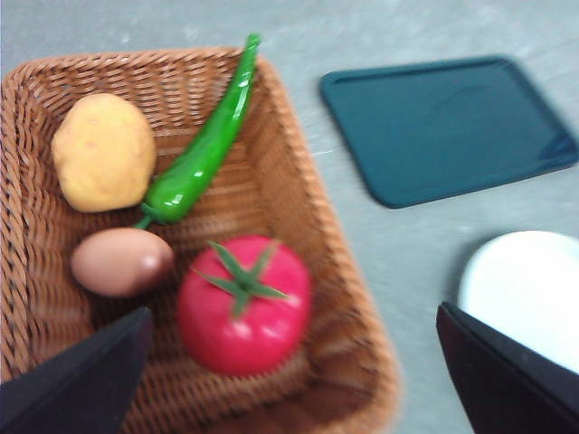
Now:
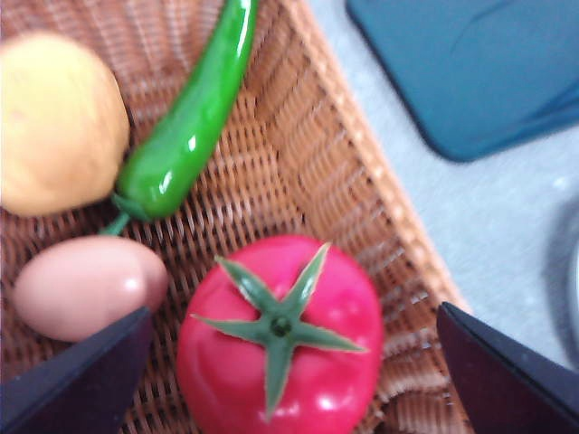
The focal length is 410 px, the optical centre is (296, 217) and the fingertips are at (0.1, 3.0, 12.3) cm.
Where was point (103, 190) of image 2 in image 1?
[136, 199]
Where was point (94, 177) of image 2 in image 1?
[132, 190]
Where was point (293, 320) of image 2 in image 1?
[252, 282]
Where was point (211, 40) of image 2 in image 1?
[218, 106]
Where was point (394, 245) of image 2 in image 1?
[326, 251]
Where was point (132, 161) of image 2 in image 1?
[157, 181]
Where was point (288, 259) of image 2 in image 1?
[253, 248]
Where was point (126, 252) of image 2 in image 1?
[149, 239]
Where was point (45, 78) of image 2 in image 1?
[109, 124]
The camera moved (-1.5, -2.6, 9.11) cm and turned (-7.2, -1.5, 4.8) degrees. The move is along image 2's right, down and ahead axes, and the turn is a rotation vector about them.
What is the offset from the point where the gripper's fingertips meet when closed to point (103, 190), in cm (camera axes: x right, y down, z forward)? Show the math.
In image 1: (136, 199)
Lens distortion: small
Corrected for the turn = (136, 199) rotated by (7.2, 1.5, -4.8) degrees = (143, 160)
Parallax in x = 143 − 103 = 40 px
Pixels from centre = 143 − 296 = -153 px
Depth = (focal length × move right − pixels from centre × move ahead) ÷ parallax = (410 × (-1.5) − (-153) × 9.11) ÷ 40 = (-615 − (-1393.83)) ÷ 40 = 778.83 ÷ 40 = 19.5 cm
Right of the camera = (x − centre x) × depth ÷ focal length = (103 − 296) × 19.5 ÷ 410 = -9.2 cm
Down from the camera = (y − centre y) × depth ÷ focal length = (190 − 217) × 19.5 ÷ 410 = -1.3 cm
Offset = (right, down, depth) − fingertips = (-9.2, -1.3, 19.5) − (0.1, 3.0, 12.3) = (-9.3, -4.3, 7.2) cm
Would the fingertips close on that exact spot? no
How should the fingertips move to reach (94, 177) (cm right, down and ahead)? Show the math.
In image 1: (132, 190)
Lens distortion: small
Corrected for the turn = (132, 190) rotated by (7.2, 1.5, -4.8) degrees = (138, 152)
Parallax in x = 138 − 94 = 44 px
Pixels from centre = 138 − 296 = -158 px
Depth = (focal length × move right − pixels from centre × move ahead) ÷ parallax = (410 × (-1.5) − (-158) × 9.11) ÷ 44 = (-615 − (-1439.38)) ÷ 44 = 824.38 ÷ 44 = 18.7 cm
Right of the camera = (x − centre x) × depth ÷ focal length = (94 − 296) × 18.7 ÷ 410 = -9.2 cm
Down from the camera = (y − centre y) × depth ÷ focal length = (177 − 217) × 18.7 ÷ 410 = -1.8 cm
Offset = (right, down, depth) − fingertips = (-9.2, -1.8, 18.7) − (0.1, 3.0, 12.3) = (-9.3, -4.8, 6.4) cm
Would the fingertips close on that exact spot? no
